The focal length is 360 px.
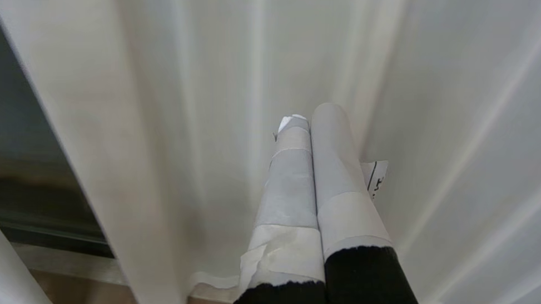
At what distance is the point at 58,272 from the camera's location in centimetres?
124.4

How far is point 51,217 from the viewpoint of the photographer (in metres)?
1.212

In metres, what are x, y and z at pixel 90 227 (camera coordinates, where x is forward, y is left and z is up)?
(1.239, 0.618, -0.261)

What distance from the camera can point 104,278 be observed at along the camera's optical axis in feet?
4.040

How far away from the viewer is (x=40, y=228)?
127.5 cm

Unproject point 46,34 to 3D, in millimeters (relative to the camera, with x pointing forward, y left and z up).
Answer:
(429, 268, 140)

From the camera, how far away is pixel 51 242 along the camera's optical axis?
4.218 feet

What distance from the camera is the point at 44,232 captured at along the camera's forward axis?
1.278 metres

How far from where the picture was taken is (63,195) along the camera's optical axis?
1097 millimetres

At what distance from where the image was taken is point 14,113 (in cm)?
85.7

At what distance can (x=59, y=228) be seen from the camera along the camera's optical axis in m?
1.260
